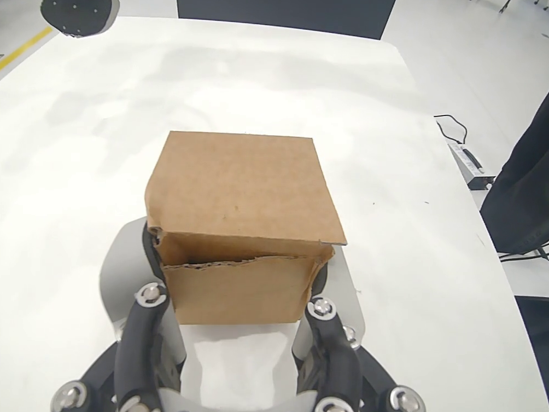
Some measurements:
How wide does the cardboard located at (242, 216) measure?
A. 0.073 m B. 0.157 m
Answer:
A. 0.073 m
